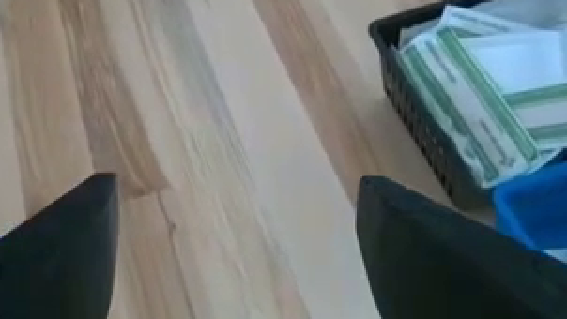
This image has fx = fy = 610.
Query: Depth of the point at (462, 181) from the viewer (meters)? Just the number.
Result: 0.317
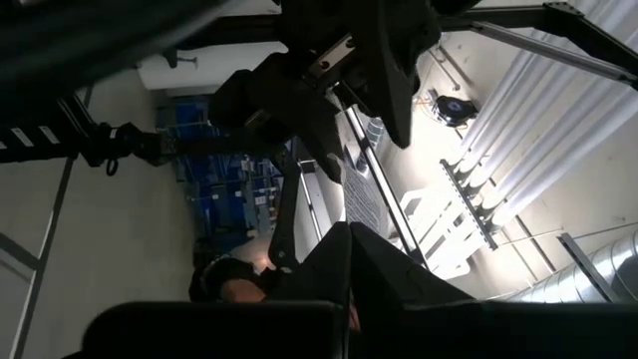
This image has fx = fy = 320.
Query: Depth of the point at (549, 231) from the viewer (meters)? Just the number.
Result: 2.180
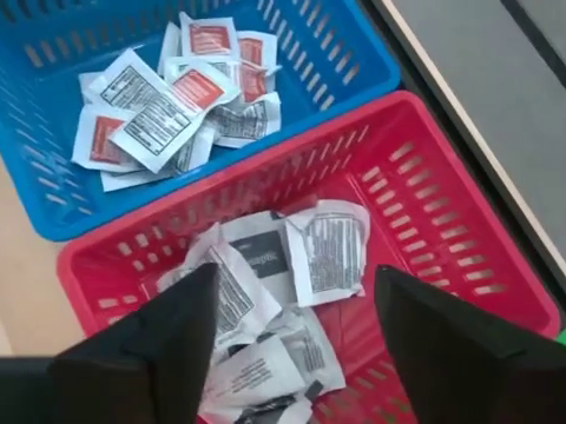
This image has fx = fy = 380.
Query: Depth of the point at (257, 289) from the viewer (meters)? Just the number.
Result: 0.160
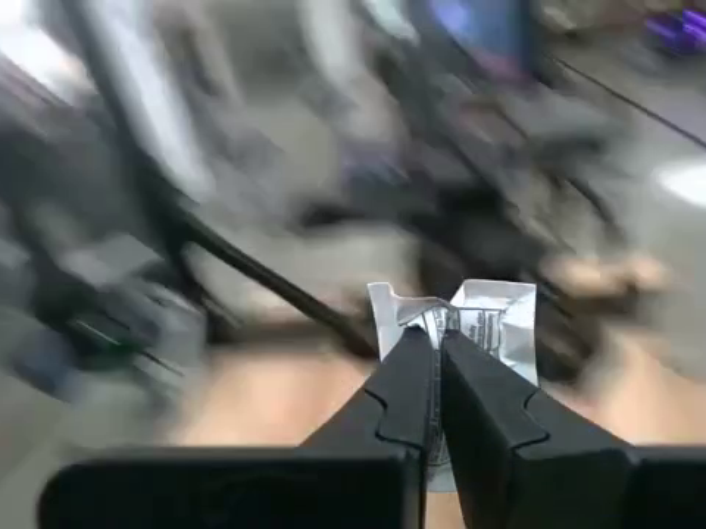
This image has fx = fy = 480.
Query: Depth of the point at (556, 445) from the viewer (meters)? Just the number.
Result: 0.056
